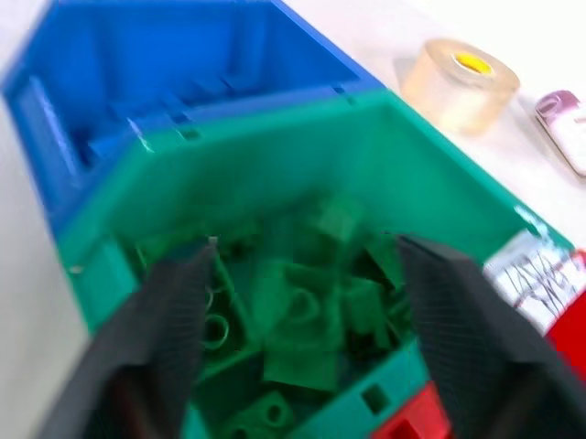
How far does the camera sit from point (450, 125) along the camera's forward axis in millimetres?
351

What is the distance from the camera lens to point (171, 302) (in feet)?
0.23

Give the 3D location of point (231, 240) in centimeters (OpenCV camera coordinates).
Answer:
(-2.9, 1.1, 18.6)

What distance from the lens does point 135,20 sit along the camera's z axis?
8.18 inches

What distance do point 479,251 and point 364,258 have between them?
59 millimetres

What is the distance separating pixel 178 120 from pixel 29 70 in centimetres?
11.2

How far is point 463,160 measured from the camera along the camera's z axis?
17.7 cm

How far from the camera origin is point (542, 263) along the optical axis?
14.1 cm

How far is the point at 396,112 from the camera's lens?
0.633 ft

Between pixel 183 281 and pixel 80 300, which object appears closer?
pixel 183 281

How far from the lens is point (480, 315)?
0.06m

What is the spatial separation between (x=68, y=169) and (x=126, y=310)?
11.7 centimetres

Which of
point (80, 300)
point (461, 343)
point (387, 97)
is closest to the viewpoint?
point (461, 343)

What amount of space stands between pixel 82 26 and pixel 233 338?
18.3 centimetres

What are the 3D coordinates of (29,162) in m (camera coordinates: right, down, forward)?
(-0.123, -0.027, 0.171)

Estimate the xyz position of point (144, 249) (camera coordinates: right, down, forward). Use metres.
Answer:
(-0.062, 0.013, 0.154)

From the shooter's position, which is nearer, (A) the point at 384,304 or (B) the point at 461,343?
(B) the point at 461,343

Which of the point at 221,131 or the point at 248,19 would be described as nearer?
the point at 221,131

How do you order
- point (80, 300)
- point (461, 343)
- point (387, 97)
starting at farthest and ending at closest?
1. point (387, 97)
2. point (80, 300)
3. point (461, 343)

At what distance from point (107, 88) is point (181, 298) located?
0.657ft

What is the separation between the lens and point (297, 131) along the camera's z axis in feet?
0.55

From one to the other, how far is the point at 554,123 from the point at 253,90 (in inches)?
12.99

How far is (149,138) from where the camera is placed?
13.1 centimetres
